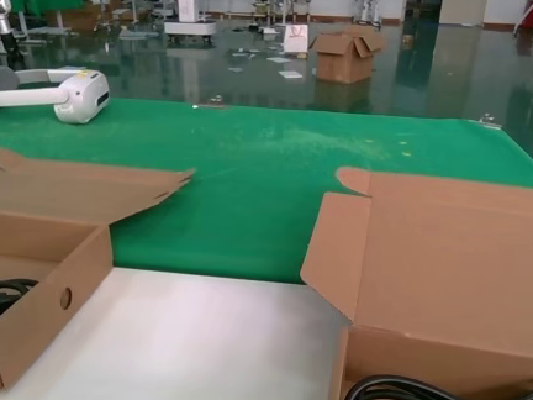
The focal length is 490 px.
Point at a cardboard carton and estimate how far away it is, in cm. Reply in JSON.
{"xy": [347, 51], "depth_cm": 347.2}
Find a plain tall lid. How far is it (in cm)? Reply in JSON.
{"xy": [89, 193], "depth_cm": 58.2}
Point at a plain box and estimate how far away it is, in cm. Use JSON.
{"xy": [489, 291], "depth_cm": 37.1}
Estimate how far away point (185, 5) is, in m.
4.911
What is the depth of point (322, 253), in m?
0.393
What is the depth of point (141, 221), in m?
0.550
